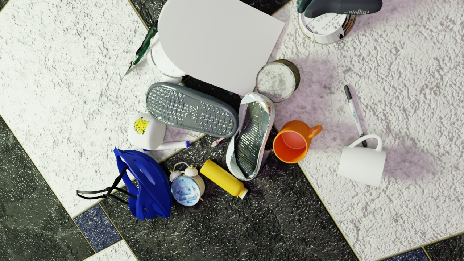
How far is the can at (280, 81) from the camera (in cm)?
76.0
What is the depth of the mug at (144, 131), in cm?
90.4
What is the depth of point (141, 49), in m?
0.86
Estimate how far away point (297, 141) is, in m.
0.73
